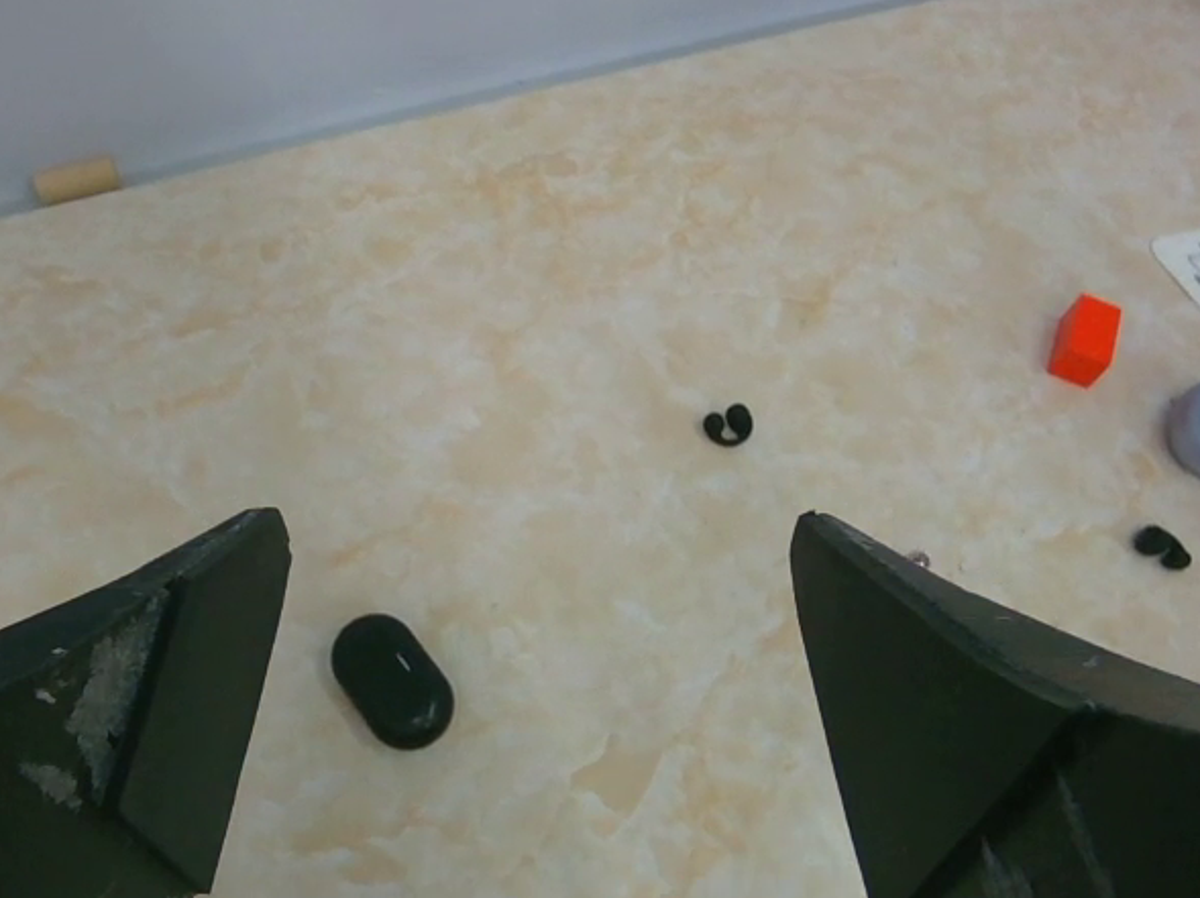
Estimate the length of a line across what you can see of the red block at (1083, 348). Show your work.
True span ≈ 5.5 cm
Edge pixels: (1075, 382), (1097, 297)
Span in pixels = √((1097 − 1075)² + (382 − 297)²) = 88 px
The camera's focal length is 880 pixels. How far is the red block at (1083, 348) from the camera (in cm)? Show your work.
Distance = focal length × true span ÷ span in pixels = 880 × 5.5 ÷ 88 = 55.0 cm
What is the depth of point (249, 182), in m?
0.59
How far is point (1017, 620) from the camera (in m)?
0.10
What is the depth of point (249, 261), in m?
0.55
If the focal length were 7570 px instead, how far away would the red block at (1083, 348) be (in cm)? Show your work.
Distance = focal length × true span ÷ span in pixels = 7570 × 5.5 ÷ 88 = 473.1 cm
